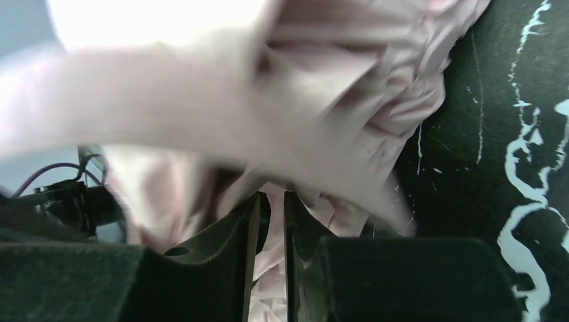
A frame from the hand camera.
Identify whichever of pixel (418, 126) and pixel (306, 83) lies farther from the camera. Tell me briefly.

Pixel (418, 126) is the farther one.

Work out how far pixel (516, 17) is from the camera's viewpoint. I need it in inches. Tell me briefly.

The depth is 4.9 inches.

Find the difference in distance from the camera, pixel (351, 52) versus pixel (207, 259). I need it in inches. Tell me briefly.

That's about 2.7 inches.

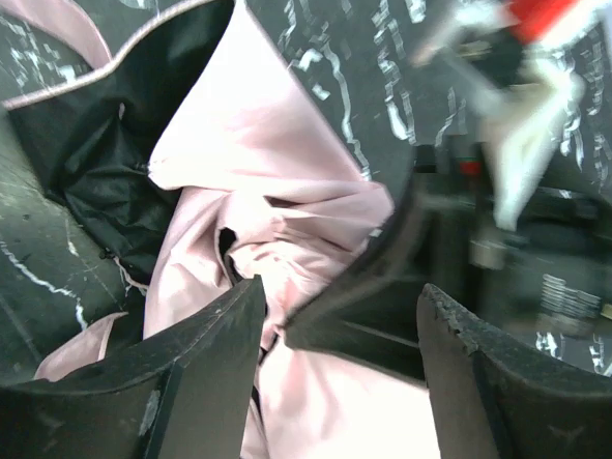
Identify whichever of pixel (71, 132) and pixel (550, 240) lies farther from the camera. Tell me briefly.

Pixel (71, 132) is the farther one.

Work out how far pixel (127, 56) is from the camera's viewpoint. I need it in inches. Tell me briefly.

The depth is 7.5 inches.

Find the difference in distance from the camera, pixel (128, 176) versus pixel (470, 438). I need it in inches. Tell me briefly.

That's about 4.7 inches.

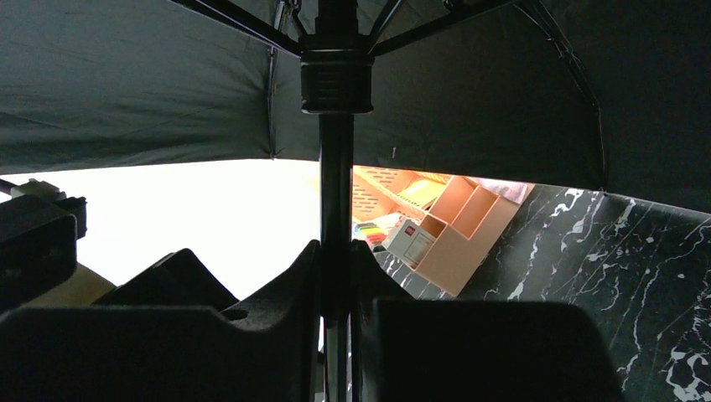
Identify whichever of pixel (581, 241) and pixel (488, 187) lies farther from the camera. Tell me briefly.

Pixel (488, 187) is the farther one.

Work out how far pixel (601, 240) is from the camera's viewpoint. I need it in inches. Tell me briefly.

The depth is 16.4 inches.

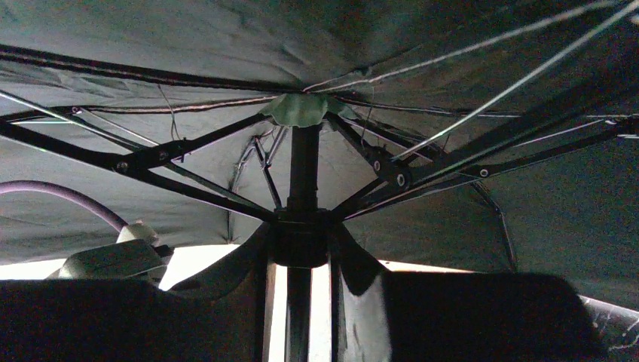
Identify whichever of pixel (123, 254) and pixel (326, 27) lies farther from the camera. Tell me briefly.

Pixel (123, 254) is the farther one.

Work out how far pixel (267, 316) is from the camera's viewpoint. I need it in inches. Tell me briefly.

The depth is 4.1 inches.

